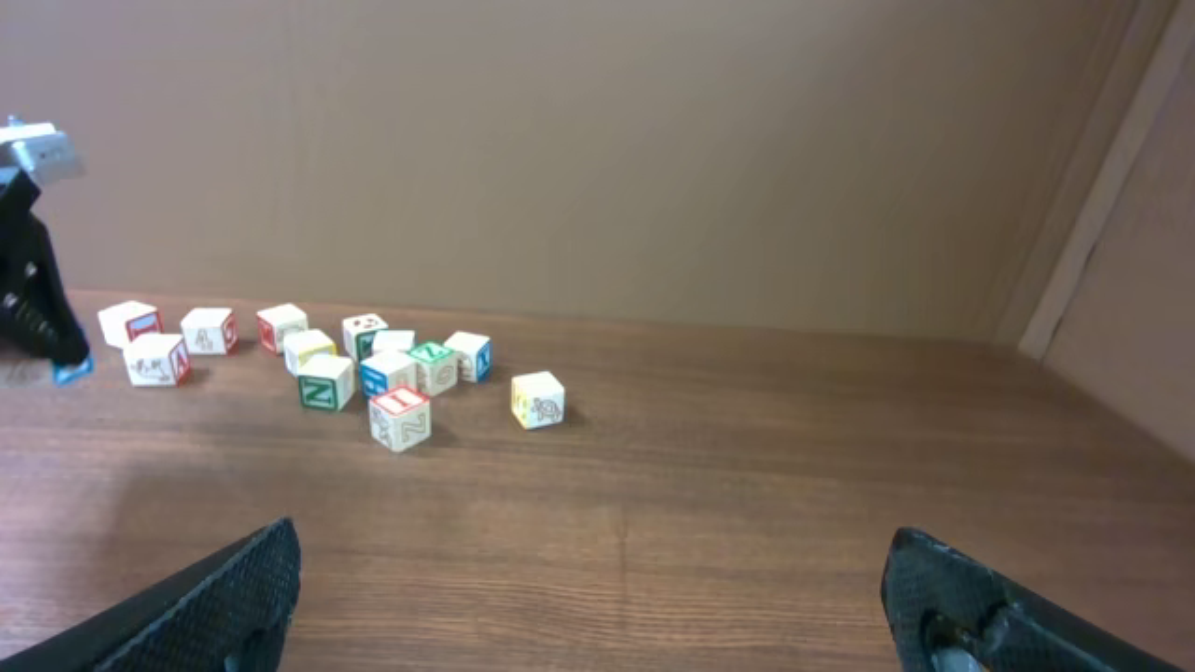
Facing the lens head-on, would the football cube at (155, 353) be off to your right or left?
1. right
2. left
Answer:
1.
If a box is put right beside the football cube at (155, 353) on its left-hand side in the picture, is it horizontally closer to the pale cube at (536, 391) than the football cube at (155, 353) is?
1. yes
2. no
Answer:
2.
